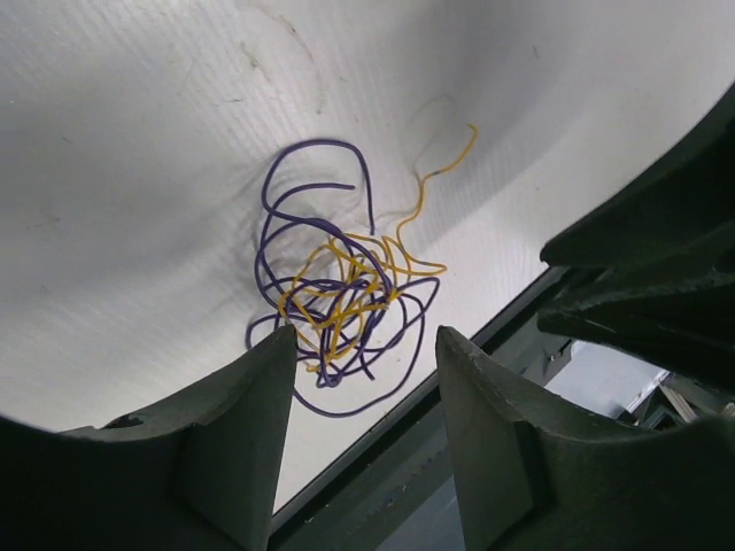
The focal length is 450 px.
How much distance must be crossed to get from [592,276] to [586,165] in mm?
106

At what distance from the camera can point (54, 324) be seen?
147 mm

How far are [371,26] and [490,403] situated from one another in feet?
0.45

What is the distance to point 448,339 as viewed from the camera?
13.0 centimetres

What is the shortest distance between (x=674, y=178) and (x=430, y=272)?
0.12 metres

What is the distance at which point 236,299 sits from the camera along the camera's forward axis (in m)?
0.18

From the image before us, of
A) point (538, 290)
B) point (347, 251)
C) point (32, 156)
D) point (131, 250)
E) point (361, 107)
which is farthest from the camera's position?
point (538, 290)

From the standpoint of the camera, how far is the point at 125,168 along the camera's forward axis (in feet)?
0.44

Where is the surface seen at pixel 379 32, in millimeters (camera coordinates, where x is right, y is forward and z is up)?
(3, 161, 90)

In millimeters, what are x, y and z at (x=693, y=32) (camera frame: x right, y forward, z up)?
(206, 285, 159)

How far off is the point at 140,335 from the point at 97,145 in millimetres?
72

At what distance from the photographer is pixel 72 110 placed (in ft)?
0.40

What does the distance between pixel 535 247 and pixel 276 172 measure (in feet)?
0.68

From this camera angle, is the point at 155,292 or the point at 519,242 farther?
the point at 519,242

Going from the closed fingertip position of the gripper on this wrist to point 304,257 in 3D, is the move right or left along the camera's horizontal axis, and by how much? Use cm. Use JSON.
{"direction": "left", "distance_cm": 2.6}

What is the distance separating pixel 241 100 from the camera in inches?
5.71

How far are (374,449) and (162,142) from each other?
25.6 cm

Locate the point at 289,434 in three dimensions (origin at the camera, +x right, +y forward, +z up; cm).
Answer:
(-4.5, 25.3, -8.5)

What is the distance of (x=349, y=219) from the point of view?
0.649ft

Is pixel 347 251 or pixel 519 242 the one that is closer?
pixel 347 251

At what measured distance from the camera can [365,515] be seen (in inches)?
14.23

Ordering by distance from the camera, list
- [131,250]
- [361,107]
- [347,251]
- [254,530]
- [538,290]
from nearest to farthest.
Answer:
1. [254,530]
2. [131,250]
3. [361,107]
4. [347,251]
5. [538,290]

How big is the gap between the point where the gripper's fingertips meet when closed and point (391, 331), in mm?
111

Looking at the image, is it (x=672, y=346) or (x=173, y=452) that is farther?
(x=672, y=346)

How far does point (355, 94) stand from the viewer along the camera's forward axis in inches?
6.62

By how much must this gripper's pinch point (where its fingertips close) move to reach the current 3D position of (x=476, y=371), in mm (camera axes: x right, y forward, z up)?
(25, -49, -3)

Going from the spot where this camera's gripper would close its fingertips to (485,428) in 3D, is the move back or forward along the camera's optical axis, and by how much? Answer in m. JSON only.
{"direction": "back", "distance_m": 0.063}
